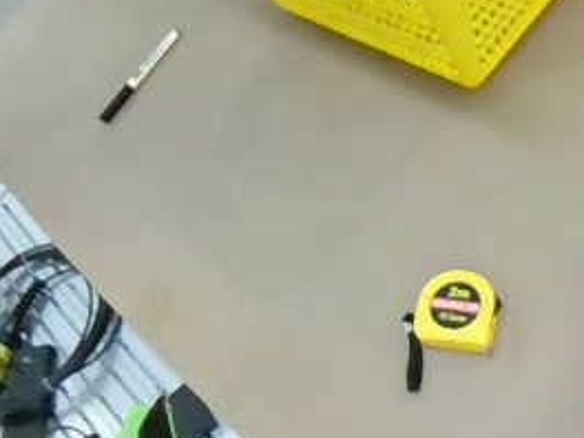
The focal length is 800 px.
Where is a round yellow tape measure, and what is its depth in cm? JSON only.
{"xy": [459, 304], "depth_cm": 58.4}
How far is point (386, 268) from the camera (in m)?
0.648
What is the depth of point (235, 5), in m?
0.905
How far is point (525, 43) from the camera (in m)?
0.734
